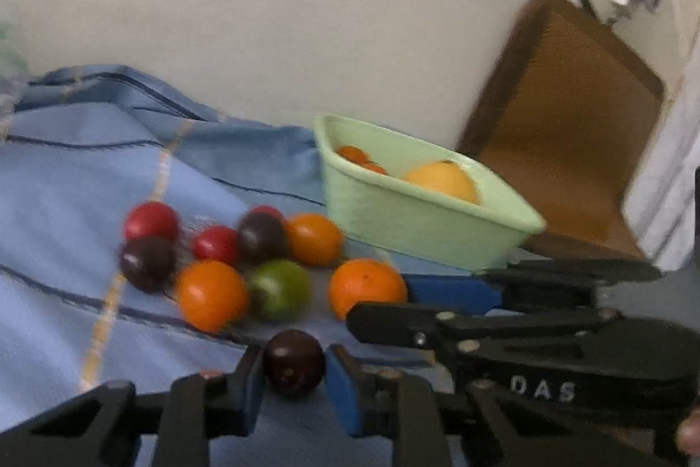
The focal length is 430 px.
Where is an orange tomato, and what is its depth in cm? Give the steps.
Pixel: (317, 242)
Opposite edges: (315, 213), (315, 265)
Size in the image = 265 - 213 = 52 px
Actual size ~ 3.0 cm
Depth = focal length * actual size / size in the image = 430 * 3.0 / 52 = 24.8 cm
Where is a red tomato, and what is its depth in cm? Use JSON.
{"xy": [153, 218], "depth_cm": 20.3}
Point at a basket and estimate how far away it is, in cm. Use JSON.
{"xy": [383, 211], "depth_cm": 26.7}
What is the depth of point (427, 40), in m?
0.380
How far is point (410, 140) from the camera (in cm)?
40.3
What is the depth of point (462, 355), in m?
0.125
